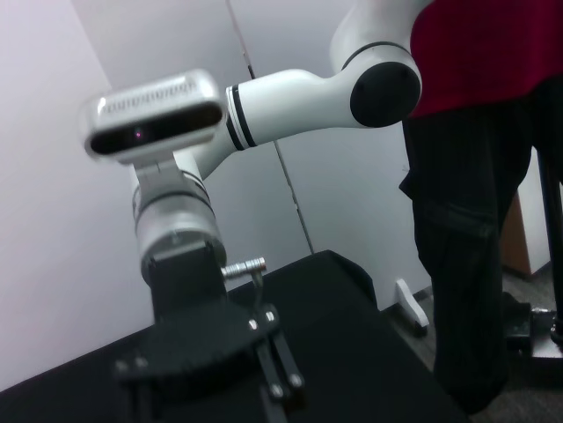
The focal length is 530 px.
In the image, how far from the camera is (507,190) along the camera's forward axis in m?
1.120

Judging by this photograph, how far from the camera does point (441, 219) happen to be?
1094 millimetres

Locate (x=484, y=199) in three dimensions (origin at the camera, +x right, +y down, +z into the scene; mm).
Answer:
(408, -28, 1056)

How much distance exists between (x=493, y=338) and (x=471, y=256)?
24.7 cm

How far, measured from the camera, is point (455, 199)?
106.3cm

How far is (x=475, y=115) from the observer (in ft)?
3.215

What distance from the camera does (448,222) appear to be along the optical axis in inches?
42.83

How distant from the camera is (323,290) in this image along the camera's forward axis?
2.601ft

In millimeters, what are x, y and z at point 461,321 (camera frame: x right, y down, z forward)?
(413, 239, 1202)

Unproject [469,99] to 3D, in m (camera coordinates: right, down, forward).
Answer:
(0.335, -0.198, 0.934)

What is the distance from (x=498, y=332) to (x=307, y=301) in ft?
2.126

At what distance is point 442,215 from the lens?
108.9 centimetres

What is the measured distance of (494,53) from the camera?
0.875m

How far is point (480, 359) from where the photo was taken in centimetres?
125.6

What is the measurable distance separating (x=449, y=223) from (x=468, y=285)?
0.498 ft
